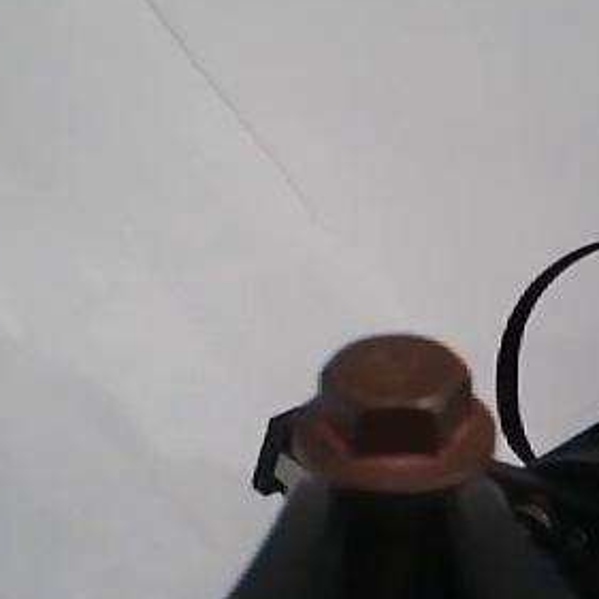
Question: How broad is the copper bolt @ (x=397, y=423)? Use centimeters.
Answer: Looks like 1.8 cm.

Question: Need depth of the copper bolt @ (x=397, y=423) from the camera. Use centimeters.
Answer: Close to 9.6 cm.

